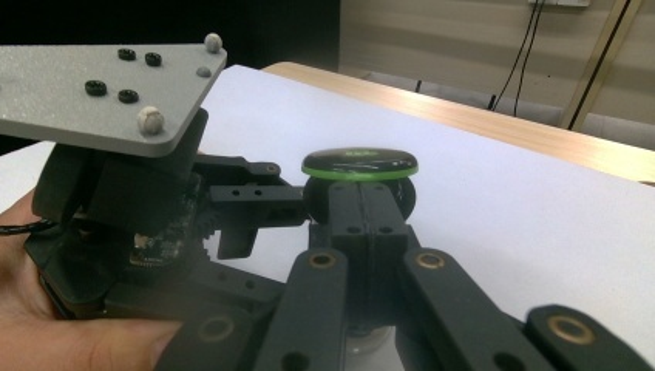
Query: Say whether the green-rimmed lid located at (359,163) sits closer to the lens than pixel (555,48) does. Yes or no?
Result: Yes.
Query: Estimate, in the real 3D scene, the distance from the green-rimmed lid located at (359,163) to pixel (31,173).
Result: About 38.0 cm, straight-line.
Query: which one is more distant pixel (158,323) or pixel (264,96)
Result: pixel (264,96)
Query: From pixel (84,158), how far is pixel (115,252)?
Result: Close to 3.5 cm.
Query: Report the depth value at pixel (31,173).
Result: 33.5 cm from the camera.
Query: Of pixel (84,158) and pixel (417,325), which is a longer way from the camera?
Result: My answer is pixel (84,158).
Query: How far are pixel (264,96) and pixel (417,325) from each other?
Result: About 41.8 cm.
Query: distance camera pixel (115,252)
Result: 10.9 cm from the camera.
